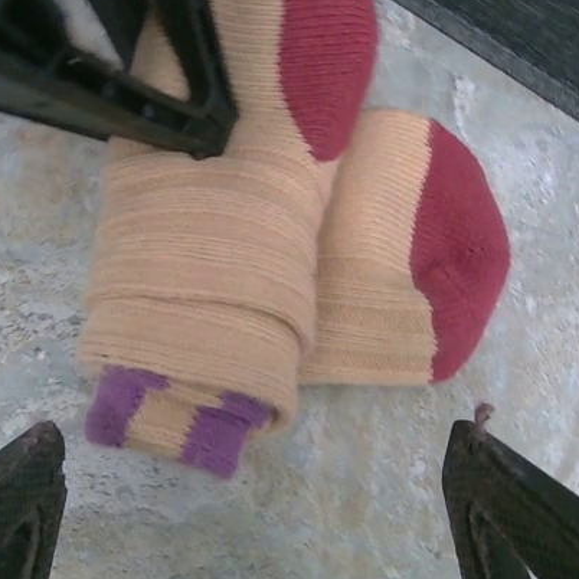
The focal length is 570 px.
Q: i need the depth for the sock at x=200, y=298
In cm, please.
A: 11.3cm
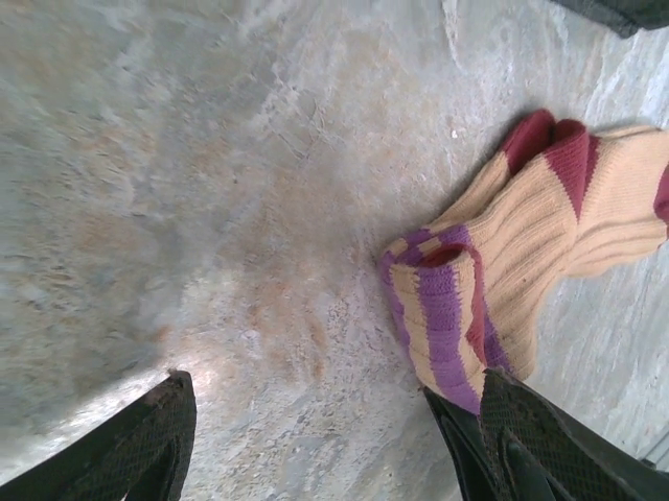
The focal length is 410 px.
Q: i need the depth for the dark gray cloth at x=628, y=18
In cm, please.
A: 20.5cm
